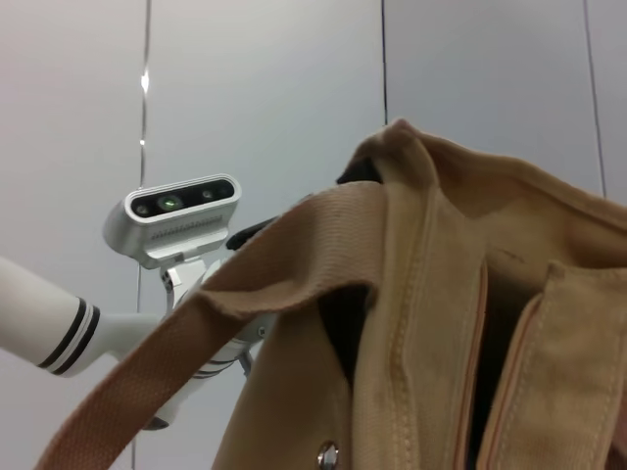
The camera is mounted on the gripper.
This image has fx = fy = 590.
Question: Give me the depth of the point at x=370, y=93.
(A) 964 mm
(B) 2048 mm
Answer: A

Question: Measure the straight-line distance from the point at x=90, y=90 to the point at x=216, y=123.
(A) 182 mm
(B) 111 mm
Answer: A

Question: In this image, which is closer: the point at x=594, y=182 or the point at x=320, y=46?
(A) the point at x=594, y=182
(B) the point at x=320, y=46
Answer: A

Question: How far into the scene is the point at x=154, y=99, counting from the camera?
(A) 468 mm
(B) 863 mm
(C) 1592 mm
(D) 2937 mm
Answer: B

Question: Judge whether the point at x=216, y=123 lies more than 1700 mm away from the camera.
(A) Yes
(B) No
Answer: B

